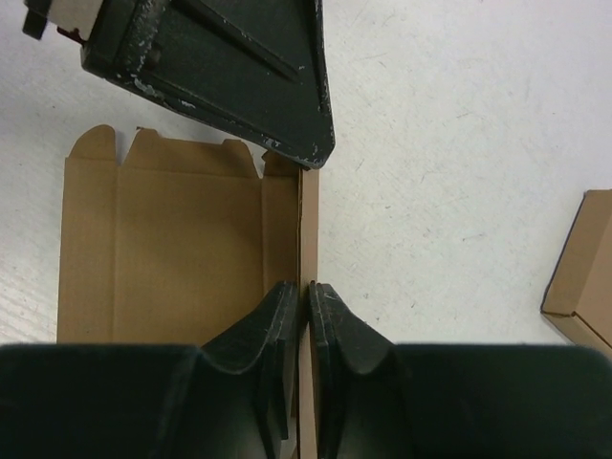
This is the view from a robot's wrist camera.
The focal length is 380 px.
Looking through the camera, point (327, 243) is about 24.9 cm away.
Looking through the camera, the paper box located at (182, 258) is about 21.5 cm away.
Looking through the camera, point (519, 31) is about 33.7 cm away.
